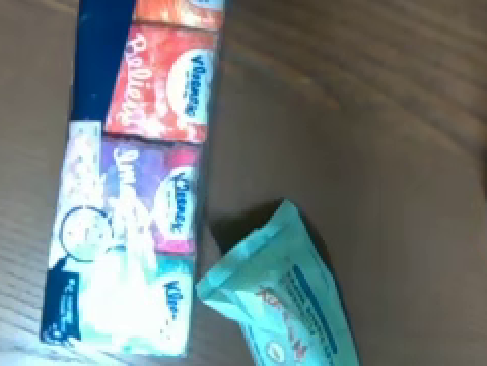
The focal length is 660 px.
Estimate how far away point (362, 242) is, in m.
0.38
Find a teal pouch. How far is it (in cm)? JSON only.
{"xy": [268, 285], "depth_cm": 33.1}
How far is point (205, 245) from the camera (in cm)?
38.1
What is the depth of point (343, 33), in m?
0.38
